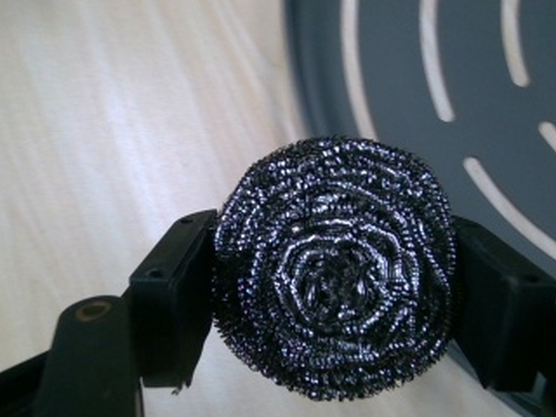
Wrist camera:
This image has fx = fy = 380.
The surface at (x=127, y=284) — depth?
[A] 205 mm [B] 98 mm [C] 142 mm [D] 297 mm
A
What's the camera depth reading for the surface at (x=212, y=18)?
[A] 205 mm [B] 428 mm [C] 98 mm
A
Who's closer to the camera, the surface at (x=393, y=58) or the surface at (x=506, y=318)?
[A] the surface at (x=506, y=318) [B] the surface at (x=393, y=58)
A
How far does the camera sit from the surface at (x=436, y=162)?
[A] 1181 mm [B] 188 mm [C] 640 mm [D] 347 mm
B
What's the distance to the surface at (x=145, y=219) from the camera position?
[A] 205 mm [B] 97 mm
A
